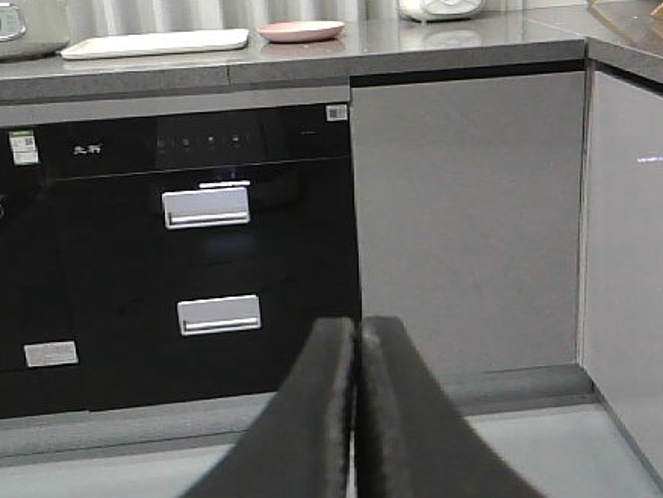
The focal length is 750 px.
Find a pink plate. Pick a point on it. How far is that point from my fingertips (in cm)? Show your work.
Where the fingertips would meet: at (359, 374), depth ≈ 12.0 cm
Pink plate: at (309, 31), depth ≈ 161.2 cm
Forward = object depth − fingertip depth = 161.2 − 12.0 = 149.2 cm
Right of the fingertips ≈ -10.7 cm
Down from the fingertips ≈ -36.5 cm
Total distance = √(forward² + right² + down²) = √(149.2² + (-10.7)² + (-36.5)²) = 154.0 cm
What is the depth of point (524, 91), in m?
1.474
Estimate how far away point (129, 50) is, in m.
1.583
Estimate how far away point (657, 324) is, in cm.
126.4
